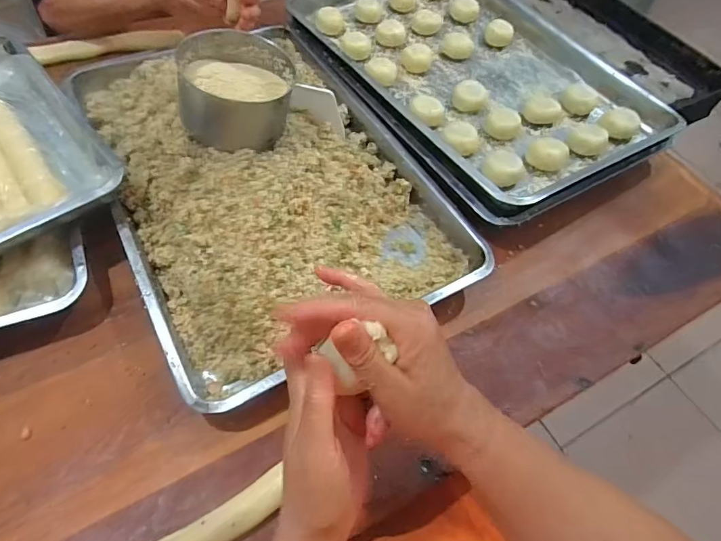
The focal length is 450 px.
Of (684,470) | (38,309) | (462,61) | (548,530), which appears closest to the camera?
(548,530)

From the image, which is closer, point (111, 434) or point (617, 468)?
point (111, 434)

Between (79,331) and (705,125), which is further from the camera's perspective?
(705,125)

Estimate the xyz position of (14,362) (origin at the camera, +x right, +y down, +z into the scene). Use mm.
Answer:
(-384, 102, 475)

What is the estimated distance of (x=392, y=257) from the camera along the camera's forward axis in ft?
1.95

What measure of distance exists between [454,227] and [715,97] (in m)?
0.91

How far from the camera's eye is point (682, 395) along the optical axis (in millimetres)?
1304

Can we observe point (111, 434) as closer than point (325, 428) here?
No

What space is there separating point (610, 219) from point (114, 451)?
0.72 m

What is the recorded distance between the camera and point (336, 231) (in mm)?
549

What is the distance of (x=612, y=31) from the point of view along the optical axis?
1181 mm

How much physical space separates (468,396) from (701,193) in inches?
25.59

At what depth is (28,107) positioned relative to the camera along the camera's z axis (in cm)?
57.5

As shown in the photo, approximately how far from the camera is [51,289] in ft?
1.63

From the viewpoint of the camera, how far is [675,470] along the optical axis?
4.354 ft

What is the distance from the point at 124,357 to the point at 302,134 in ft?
1.15

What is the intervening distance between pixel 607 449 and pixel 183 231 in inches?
57.93

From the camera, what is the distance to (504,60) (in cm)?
83.5

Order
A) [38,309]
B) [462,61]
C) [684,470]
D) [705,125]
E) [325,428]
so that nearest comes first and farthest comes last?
1. [325,428]
2. [38,309]
3. [462,61]
4. [684,470]
5. [705,125]

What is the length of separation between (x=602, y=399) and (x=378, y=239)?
121.6 cm

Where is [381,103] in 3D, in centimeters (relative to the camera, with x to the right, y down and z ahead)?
(3.0, -25.6, 68.9)

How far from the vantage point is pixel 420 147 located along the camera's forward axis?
2.127ft

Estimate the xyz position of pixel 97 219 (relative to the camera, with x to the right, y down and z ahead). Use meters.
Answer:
(-0.323, -0.062, 0.527)
